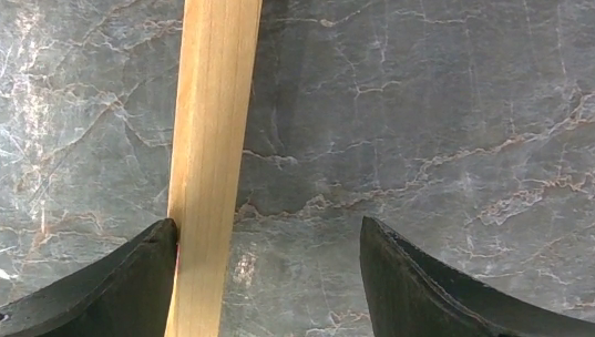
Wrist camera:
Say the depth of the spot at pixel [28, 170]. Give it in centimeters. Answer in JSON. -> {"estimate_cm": 14.7}
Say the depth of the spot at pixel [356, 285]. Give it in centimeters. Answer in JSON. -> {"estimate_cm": 16.8}
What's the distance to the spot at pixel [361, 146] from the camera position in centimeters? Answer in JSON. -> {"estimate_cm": 15.2}
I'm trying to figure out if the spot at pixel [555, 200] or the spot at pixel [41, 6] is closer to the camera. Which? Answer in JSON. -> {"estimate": "spot at pixel [41, 6]"}
